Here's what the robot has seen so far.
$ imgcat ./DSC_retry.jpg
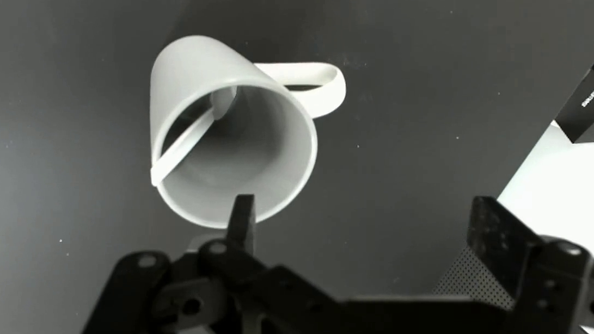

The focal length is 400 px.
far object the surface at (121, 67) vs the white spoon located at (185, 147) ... the surface at (121, 67)
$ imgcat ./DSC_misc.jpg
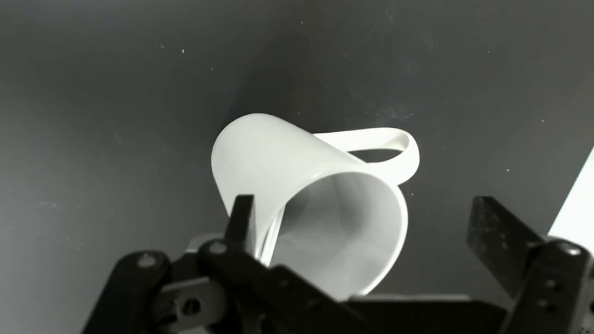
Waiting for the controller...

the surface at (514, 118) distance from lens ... 41 cm
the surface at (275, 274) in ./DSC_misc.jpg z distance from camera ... 10 cm
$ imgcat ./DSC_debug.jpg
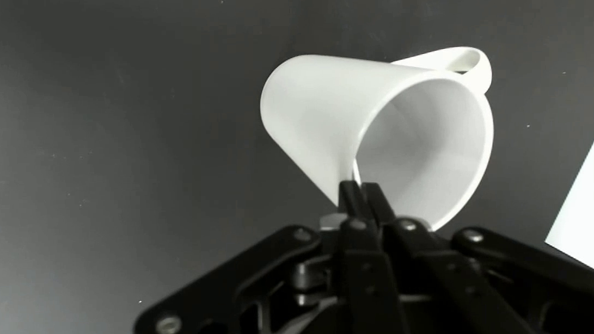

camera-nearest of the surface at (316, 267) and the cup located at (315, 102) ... the surface at (316, 267)
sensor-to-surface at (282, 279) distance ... 11 cm
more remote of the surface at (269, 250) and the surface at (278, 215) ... the surface at (278, 215)
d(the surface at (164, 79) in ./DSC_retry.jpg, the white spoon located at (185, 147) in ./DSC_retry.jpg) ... 5 cm
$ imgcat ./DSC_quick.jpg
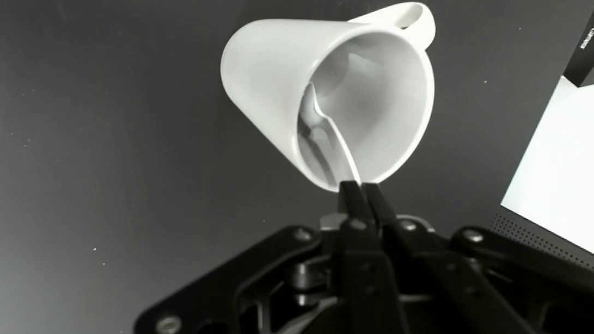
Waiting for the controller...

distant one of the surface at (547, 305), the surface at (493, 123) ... the surface at (493, 123)
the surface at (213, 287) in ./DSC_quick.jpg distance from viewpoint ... 10 cm
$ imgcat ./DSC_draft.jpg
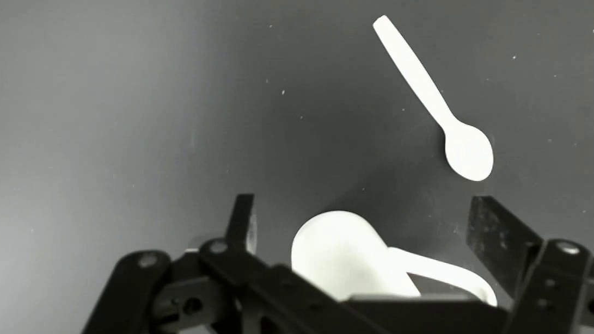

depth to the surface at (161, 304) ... 10 cm
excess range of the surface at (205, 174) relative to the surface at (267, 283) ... 19 cm
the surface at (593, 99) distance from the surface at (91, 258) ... 39 cm
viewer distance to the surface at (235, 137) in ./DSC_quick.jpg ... 31 cm
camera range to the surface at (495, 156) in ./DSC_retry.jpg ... 48 cm
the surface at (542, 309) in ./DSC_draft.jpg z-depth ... 8 cm
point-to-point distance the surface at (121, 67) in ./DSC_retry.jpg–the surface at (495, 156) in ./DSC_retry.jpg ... 41 cm
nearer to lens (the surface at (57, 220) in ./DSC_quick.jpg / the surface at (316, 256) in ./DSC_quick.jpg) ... the surface at (316, 256) in ./DSC_quick.jpg
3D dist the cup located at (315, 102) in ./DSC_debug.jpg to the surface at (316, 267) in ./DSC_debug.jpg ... 10 cm
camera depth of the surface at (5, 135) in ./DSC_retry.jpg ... 28 cm
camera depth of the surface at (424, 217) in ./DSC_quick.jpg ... 47 cm
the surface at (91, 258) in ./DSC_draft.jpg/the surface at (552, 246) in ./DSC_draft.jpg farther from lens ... the surface at (91, 258) in ./DSC_draft.jpg
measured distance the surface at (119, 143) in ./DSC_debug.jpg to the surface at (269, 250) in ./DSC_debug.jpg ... 18 cm
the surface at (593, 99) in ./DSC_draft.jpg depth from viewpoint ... 30 cm
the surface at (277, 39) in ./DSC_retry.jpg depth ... 31 cm
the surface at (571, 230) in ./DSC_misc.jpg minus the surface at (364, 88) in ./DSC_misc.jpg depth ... 54 cm
